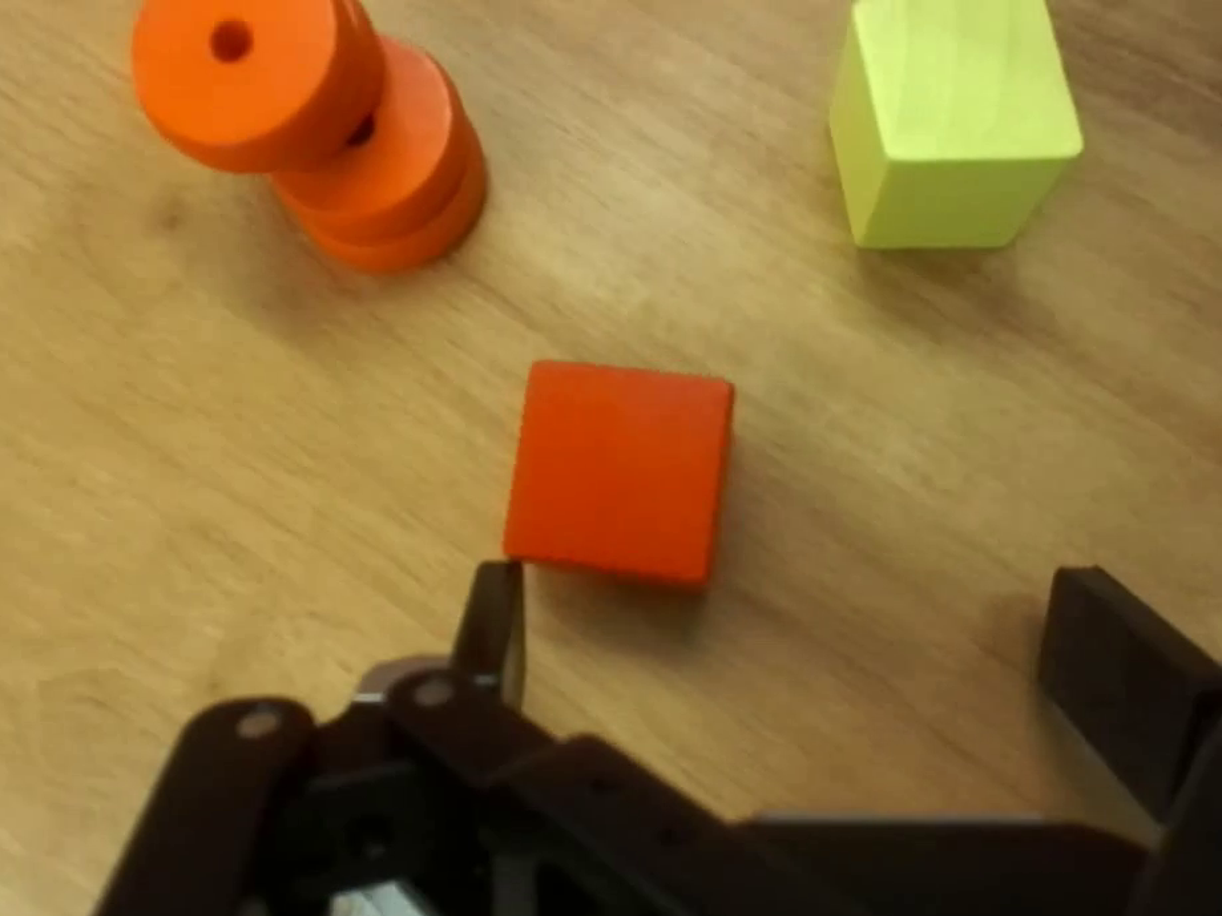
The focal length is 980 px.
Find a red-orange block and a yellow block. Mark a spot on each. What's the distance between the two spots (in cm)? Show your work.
Red-orange block: pixel (628, 427), depth ≈ 14.9 cm
Yellow block: pixel (952, 104), depth ≈ 14.7 cm
Difference in the image plane ≈ 6.9 cm
Depth difference = 14.9 − 14.7 = 0.2 cm
Distance = √(difference in the image plane² + depth difference²) = √(6.9² + 0.2²) = 6.9 cm
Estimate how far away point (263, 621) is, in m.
0.18
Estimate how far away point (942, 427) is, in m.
0.17
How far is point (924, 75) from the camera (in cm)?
14.9
